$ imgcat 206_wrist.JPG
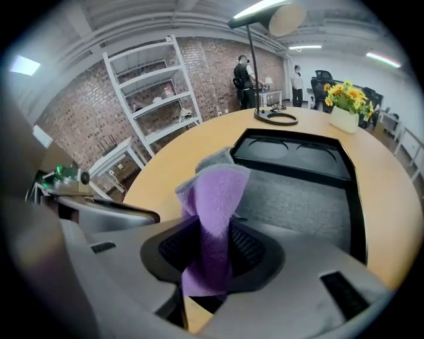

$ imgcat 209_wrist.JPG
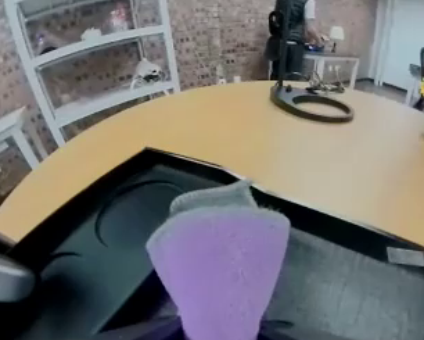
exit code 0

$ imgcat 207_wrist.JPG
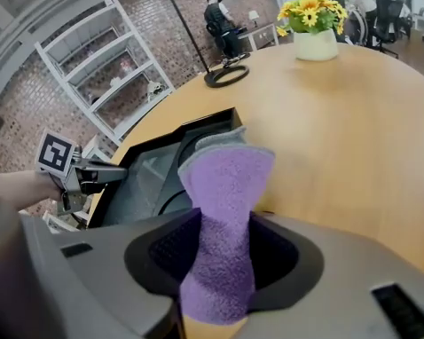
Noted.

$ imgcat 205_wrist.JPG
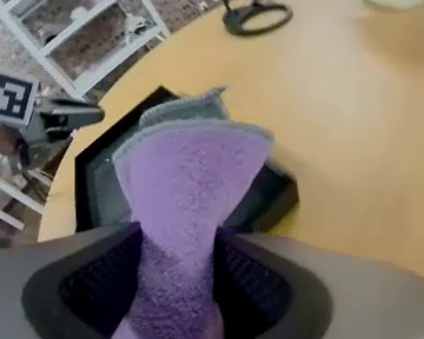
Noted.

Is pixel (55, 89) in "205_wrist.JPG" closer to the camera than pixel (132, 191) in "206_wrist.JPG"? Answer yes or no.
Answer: no
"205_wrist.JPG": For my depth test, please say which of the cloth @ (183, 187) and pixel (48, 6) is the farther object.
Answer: pixel (48, 6)
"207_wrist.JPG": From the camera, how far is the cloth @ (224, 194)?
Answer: 92 millimetres
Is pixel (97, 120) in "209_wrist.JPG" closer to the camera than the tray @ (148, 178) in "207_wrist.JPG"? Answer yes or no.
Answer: no
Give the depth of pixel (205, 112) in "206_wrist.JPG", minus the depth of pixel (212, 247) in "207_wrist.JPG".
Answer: 2108 millimetres
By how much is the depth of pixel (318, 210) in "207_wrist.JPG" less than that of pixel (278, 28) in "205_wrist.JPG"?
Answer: 252 millimetres
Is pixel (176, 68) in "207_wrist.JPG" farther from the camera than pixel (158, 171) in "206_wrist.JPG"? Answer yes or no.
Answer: yes
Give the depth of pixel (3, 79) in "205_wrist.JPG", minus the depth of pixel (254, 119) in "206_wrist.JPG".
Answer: -244 millimetres
